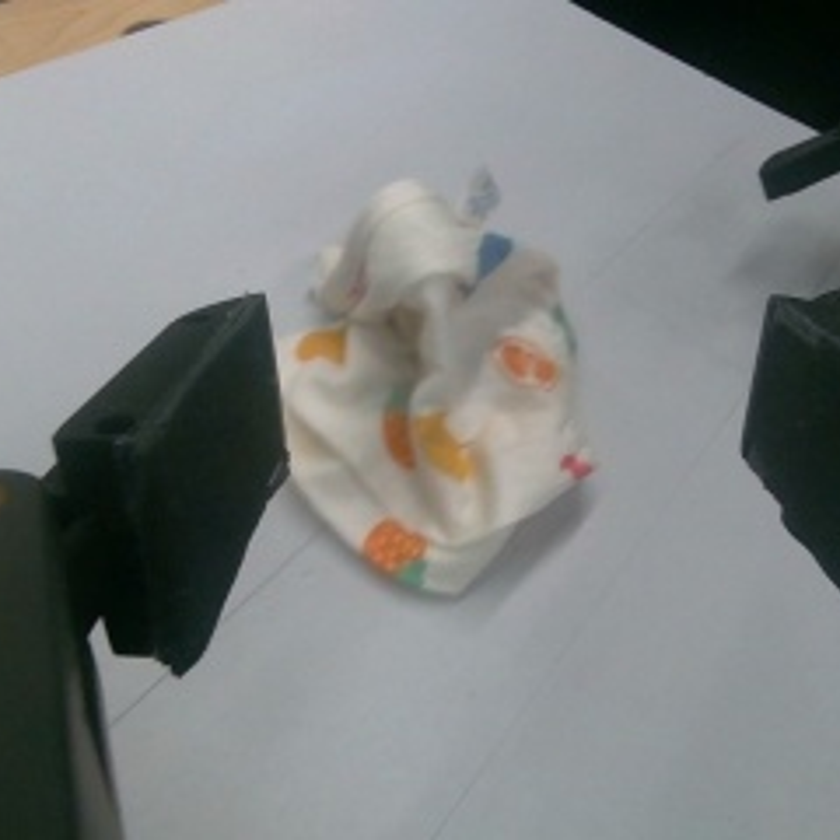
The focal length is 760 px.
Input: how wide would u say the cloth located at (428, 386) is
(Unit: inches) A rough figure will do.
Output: 5 inches
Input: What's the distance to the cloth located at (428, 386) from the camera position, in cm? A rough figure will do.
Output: 26 centimeters
